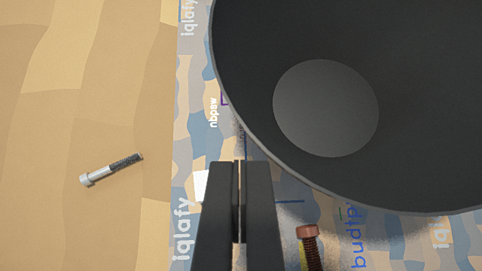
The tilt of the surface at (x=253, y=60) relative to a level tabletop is 61 deg.
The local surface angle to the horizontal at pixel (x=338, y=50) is 56 deg.
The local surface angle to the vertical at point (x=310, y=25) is 31 deg.
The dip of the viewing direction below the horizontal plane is 72 deg.
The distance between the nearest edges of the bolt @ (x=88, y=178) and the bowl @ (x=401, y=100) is 9.1 cm.
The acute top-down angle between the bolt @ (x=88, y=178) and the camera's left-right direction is 27 deg.
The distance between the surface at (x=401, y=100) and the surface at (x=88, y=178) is 23.9 cm.
